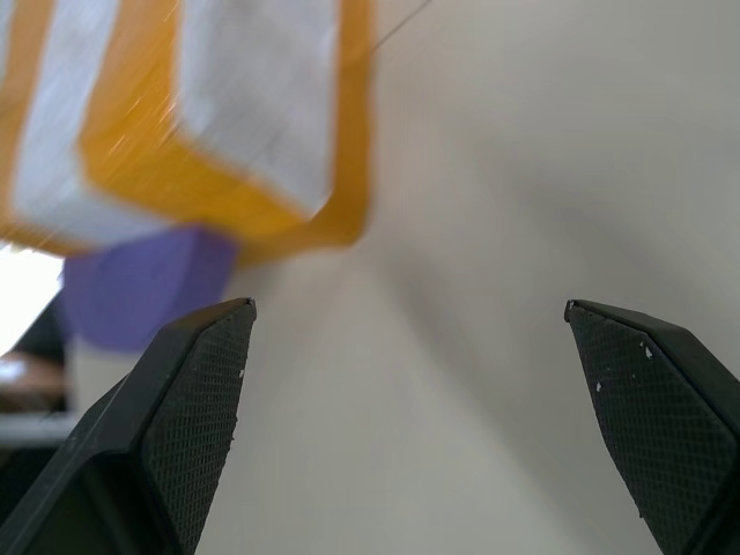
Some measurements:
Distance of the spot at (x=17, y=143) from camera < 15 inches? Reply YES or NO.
YES
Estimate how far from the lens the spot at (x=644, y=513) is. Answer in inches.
Approximately 2.9 inches.
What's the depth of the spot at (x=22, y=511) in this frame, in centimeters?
Close to 5.1 centimeters.
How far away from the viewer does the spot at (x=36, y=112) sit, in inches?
It's about 7.8 inches away.
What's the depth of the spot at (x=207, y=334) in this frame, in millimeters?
It's about 75 millimeters away.
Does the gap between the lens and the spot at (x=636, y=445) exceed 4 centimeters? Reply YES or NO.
YES
